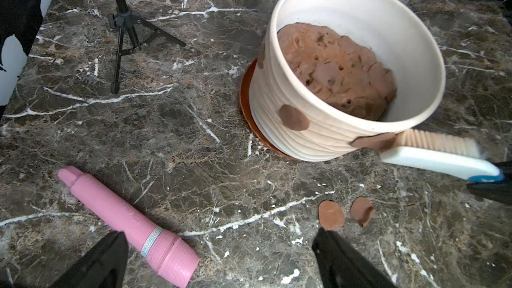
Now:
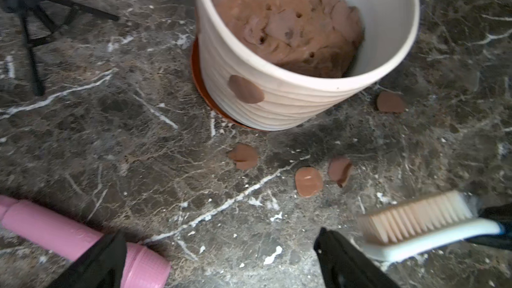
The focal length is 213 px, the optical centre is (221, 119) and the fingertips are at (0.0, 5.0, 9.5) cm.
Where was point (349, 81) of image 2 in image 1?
[383, 125]
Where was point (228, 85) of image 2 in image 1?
[277, 112]
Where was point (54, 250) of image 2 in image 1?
[104, 222]
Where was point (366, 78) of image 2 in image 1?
[398, 126]
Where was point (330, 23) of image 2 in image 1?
[367, 78]
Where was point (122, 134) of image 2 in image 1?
[173, 137]
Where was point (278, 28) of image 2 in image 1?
[322, 75]
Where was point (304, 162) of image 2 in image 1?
[328, 196]
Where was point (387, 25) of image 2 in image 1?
[416, 88]
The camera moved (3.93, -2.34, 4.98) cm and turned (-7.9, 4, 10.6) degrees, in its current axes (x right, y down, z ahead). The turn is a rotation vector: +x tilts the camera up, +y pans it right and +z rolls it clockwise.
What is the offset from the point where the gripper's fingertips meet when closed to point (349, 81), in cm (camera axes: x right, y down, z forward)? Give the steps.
Match in image 1: (383, 125)
Lens distortion: small, but non-square pixels can throw off triangulation
Estimated depth ≈ 15.8 cm
Right of the camera = (x − centre x) × depth / focal length = (349 − 221) × 15.8 / 213 = 9.5 cm
Down from the camera = (y − centre y) × depth / focal length = (81 − 119) × 15.8 / 213 = -2.8 cm
From the fingertips = (right, down, depth) − fingertips = (9.5, -2.8, 15.8) − (0.0, 5.0, 9.5) = (9.5, -7.8, 6.3) cm
Would closing now pinch that exact spot? no
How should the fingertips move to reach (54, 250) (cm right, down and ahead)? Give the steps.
Match in image 1: (104, 222)
Lens distortion: small
With the camera's turn undone = (104, 222) rotated by (7.9, -4, -10.6) degrees = (110, 211)
Shift in x = 110 − 54 = 56 px
Pixels from centre = 110 − 221 = -111 px
Depth = (focal length × move right − pixels from centre × move ahead) / shift = (213 × 3.93 − (-111) × 4.98) / 56 = (837.09 − (-552.78)) / 56 = 1389.87 / 56 = 24.8 cm
Right of the camera ≈ -19.5 cm
Down from the camera ≈ 14.4 cm
From the fingertips = (right, down, depth) − fingertips = (-19.5, 14.4, 24.8) − (0.0, 5.0, 9.5) = (-19.5, 9.4, 15.3) cm
Would closing now pinch that exact spot? no
